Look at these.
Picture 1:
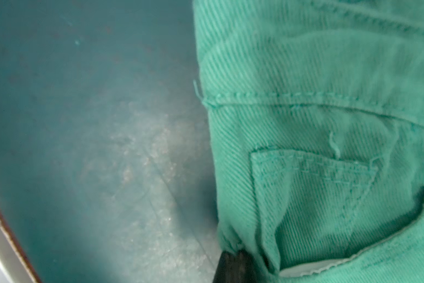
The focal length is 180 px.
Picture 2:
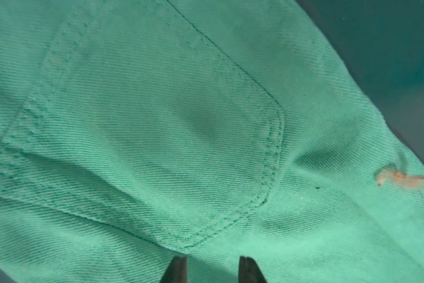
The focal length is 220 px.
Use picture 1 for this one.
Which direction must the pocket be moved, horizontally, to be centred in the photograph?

left

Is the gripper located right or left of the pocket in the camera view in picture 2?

right

